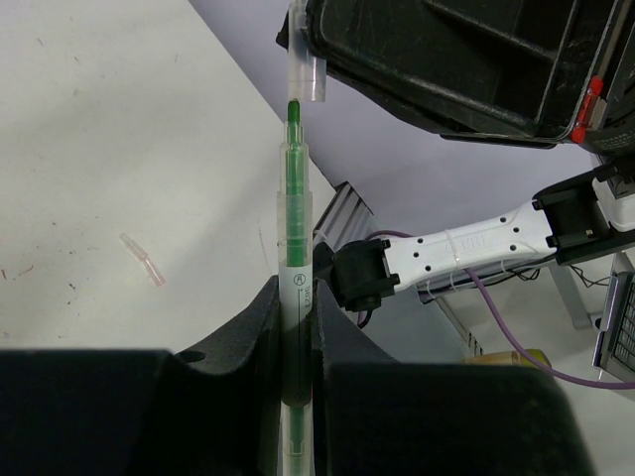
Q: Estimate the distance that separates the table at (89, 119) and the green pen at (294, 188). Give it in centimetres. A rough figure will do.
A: 43
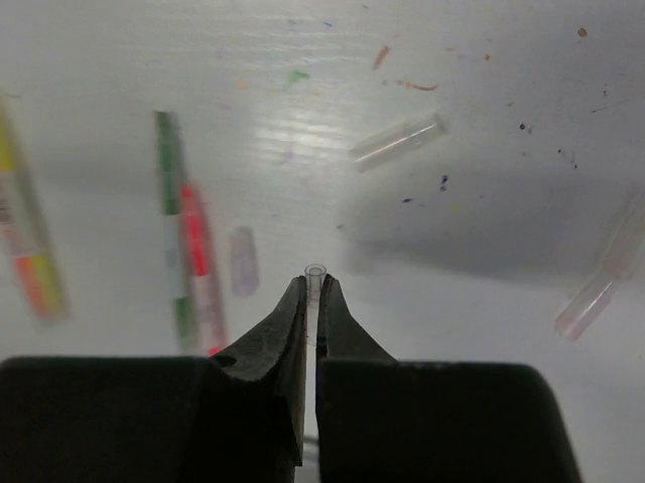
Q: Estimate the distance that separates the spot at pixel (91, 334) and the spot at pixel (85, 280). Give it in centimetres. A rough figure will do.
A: 5
